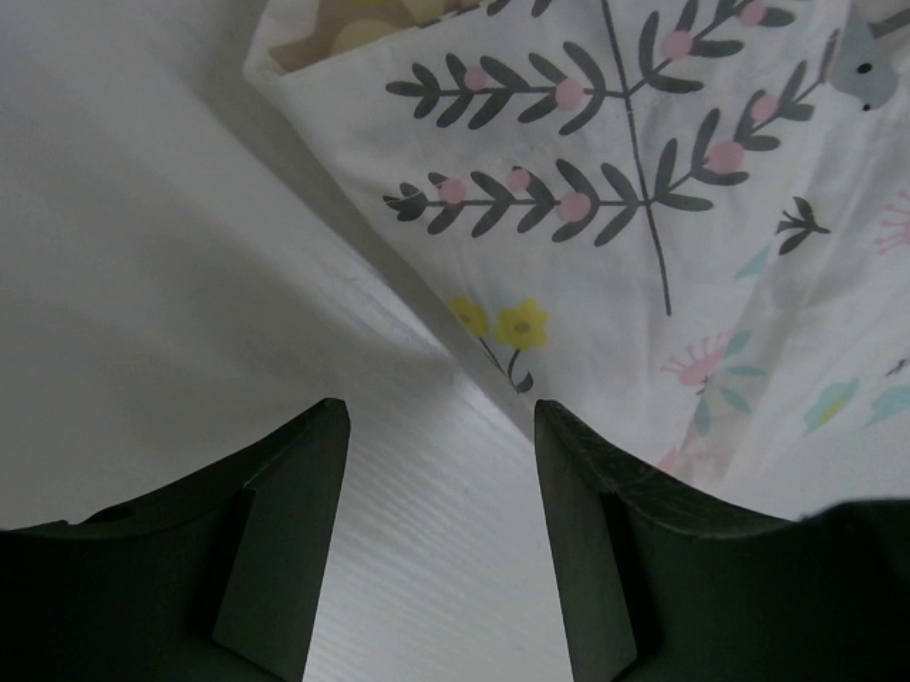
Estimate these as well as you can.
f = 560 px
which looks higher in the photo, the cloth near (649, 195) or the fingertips The cloth near (649, 195)
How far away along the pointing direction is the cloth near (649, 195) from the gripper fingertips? 2.4 cm
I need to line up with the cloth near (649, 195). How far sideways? Right by 4.9 cm
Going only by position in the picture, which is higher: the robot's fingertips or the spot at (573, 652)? The robot's fingertips
